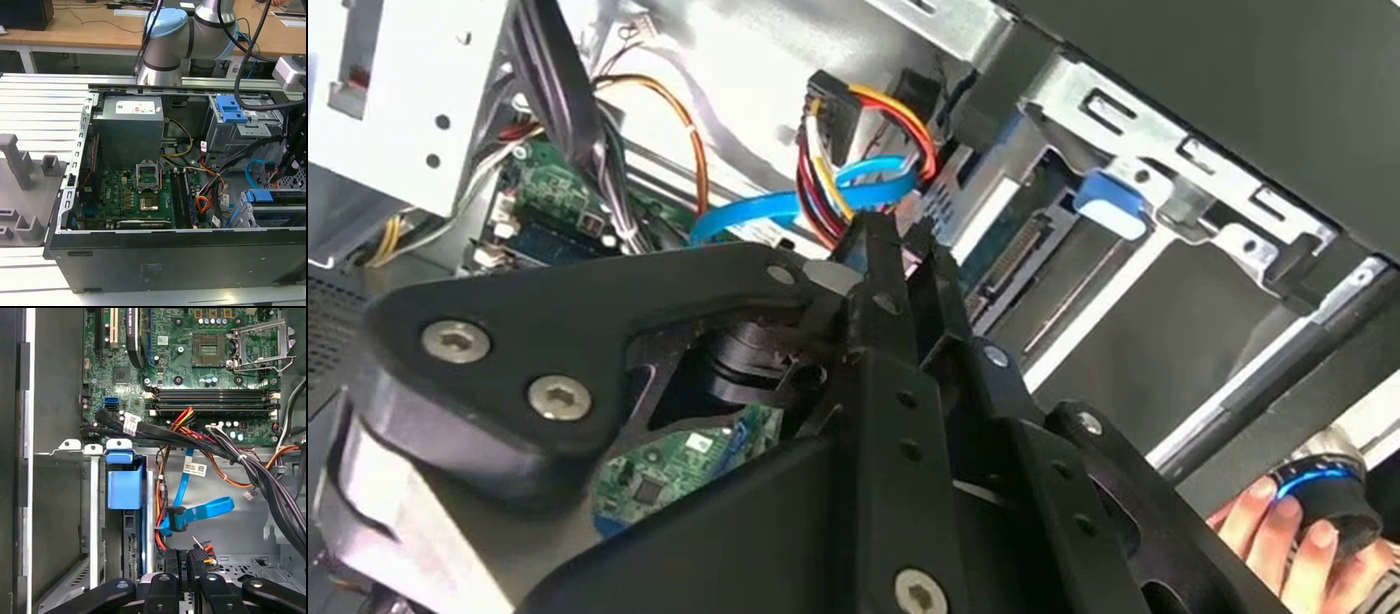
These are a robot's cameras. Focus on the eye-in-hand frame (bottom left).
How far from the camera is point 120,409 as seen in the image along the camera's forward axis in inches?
12.61

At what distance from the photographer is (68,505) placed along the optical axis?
290mm

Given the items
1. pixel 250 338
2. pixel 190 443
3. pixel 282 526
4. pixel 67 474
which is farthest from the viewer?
pixel 250 338

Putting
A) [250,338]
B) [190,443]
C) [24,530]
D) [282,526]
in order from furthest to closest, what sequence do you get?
[250,338], [190,443], [282,526], [24,530]

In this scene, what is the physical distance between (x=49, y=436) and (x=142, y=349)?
0.134 meters

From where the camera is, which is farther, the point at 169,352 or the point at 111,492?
the point at 169,352

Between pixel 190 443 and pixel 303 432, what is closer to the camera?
pixel 190 443

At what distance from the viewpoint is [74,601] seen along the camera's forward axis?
9.6 cm

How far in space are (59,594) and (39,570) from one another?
0.085ft

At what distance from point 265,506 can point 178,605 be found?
0.877ft

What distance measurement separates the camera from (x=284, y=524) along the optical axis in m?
0.196

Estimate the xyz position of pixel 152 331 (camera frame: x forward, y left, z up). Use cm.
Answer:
(32.2, 0.0, 16.5)

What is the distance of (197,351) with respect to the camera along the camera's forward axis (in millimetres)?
314

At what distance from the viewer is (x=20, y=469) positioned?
16.7 cm

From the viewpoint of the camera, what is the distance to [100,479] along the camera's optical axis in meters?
0.183

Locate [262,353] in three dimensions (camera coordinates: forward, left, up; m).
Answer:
(0.308, -0.137, 0.135)

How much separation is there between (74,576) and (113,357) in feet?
0.834

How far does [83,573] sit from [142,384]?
8.83 inches

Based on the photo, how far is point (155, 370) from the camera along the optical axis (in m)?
0.319

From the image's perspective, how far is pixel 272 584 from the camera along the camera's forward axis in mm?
104

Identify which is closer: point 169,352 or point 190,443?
point 190,443

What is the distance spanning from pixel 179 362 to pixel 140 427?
12.6cm

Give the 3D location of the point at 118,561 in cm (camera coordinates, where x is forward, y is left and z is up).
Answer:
(17.8, 2.4, -7.1)
